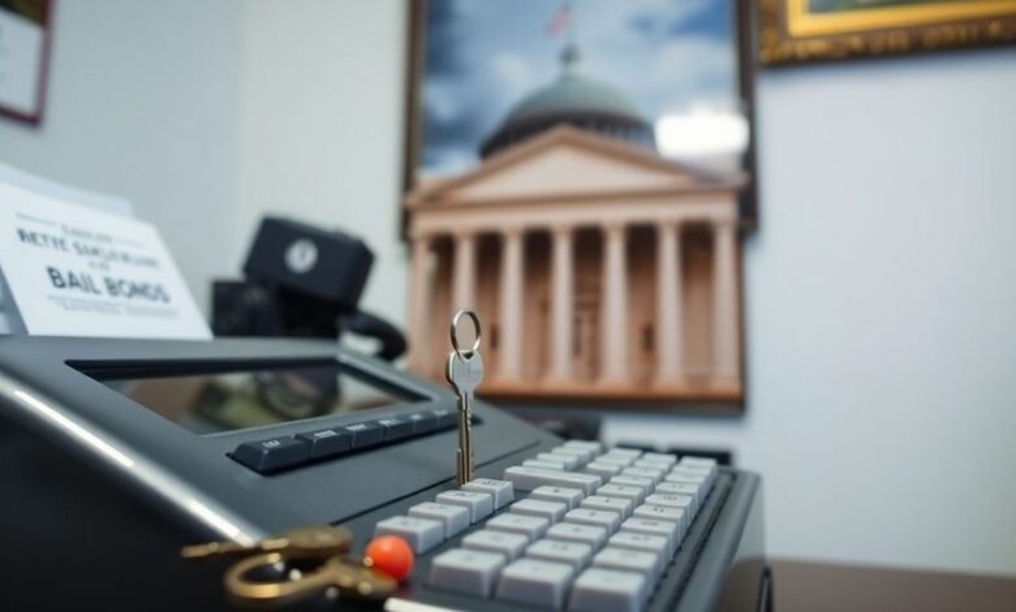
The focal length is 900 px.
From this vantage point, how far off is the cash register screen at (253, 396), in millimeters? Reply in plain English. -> Close to 481 mm.
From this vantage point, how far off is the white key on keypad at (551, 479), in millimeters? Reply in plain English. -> Close to 392 mm.
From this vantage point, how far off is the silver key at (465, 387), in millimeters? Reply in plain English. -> Close to 416 mm.
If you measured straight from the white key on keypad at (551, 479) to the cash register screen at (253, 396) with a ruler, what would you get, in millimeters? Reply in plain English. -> Roughly 181 mm in a straight line.
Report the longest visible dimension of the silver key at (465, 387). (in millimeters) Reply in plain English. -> Roughly 79 mm.
